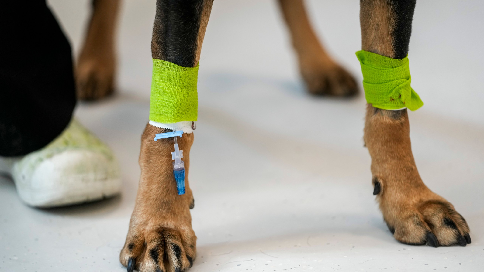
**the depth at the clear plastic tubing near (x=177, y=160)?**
58.5 cm.

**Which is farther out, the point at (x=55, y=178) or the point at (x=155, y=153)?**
The point at (x=55, y=178).

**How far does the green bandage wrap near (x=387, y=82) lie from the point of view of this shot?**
61.2 cm.

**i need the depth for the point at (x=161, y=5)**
57.3 cm.

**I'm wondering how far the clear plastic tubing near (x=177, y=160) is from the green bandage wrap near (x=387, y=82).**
18.2 cm.

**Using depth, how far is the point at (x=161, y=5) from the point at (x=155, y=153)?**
11.5 cm.

